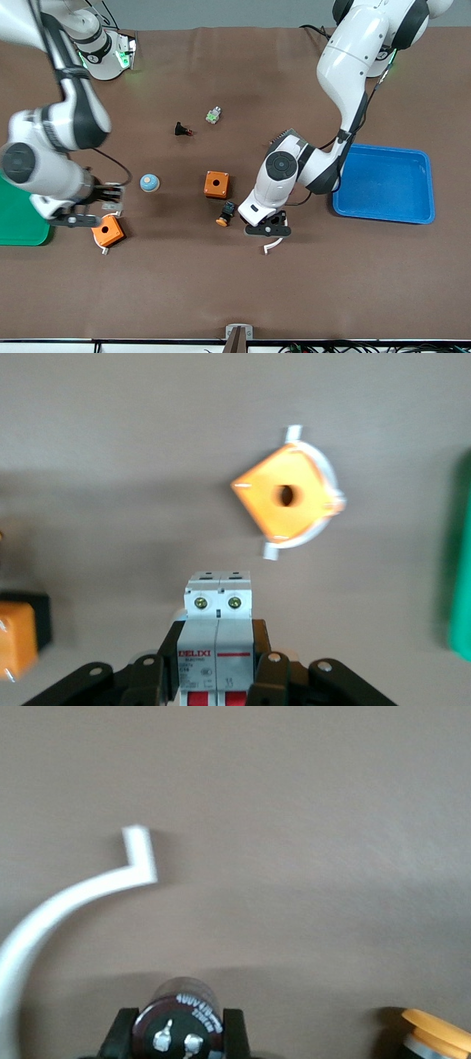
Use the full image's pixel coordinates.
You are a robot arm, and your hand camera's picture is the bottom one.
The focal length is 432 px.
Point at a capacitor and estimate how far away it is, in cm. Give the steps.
Location: (175, 1030)
Edge pixels: (131, 1032), (223, 1032)
Apparent size = 223 - 131 = 92 px
Physical size ~ 3.0 cm
Distance = focal length * physical size / apparent size = 432 * 3.0 / 92 = 14.1 cm
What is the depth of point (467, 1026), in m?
0.218
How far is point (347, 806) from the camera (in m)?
0.218
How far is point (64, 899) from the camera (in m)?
0.190
